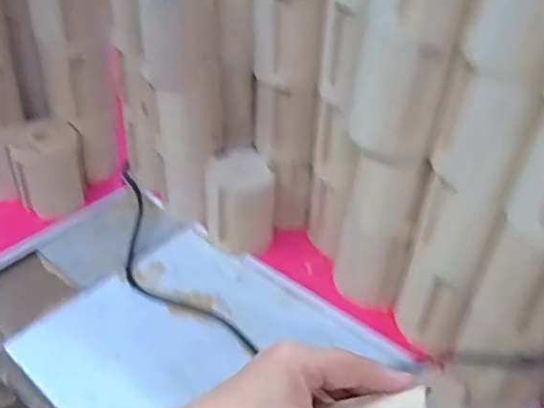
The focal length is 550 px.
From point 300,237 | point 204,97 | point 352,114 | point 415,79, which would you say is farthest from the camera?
point 300,237

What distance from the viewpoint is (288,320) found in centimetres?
58.9

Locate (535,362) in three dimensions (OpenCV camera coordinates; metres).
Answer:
(0.207, 0.125, 0.447)

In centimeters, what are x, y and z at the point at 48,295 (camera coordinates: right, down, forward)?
(-25.9, 10.6, 62.6)

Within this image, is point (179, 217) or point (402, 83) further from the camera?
point (179, 217)

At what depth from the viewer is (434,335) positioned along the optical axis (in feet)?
1.80

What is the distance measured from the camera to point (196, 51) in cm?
56.6

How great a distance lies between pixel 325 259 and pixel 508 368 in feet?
0.81

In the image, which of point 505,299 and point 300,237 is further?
point 300,237

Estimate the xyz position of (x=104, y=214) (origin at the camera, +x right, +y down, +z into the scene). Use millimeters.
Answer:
(-215, 13, 697)

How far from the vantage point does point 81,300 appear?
58.3cm

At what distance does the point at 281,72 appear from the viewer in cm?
56.3

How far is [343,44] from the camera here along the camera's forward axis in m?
0.51

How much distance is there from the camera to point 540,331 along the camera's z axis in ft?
1.40

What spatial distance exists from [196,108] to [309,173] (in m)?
0.15

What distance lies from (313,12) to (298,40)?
0.03m

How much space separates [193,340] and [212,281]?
7.6 centimetres

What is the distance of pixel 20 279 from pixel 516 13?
1.827 feet

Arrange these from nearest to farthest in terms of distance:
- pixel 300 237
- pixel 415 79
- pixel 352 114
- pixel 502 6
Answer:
pixel 502 6, pixel 415 79, pixel 352 114, pixel 300 237

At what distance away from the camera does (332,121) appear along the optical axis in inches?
22.39

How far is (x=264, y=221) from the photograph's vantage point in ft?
2.11

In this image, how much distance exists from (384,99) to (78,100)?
1.294 ft

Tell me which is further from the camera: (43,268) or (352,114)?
(43,268)
